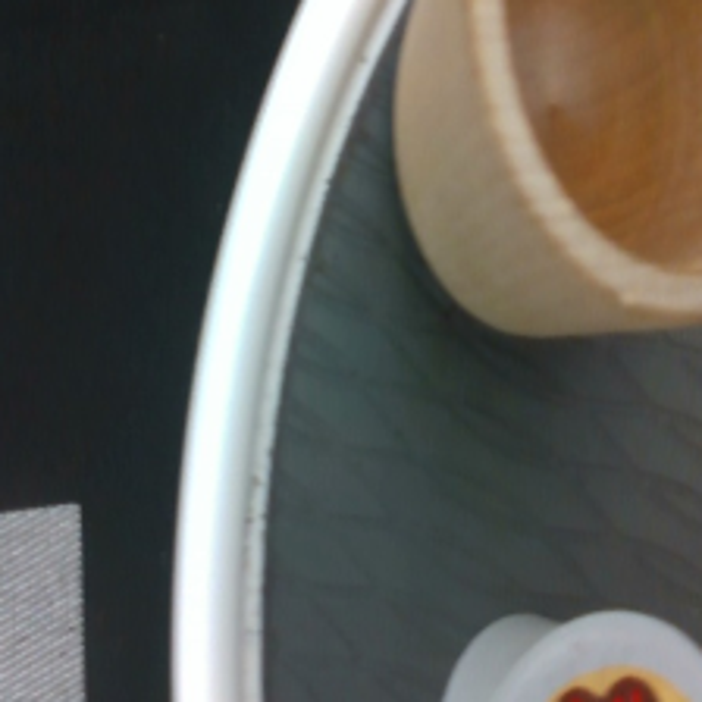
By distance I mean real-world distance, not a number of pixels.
Query: Can you estimate how far pixel (202, 92) is from pixel (474, 399)?
Result: approximately 0.214 metres
Query: Say the depth of pixel (462, 343).
Result: approximately 0.166 metres
Query: How far is pixel (177, 289) from where the picture was taken?
Result: approximately 0.334 metres
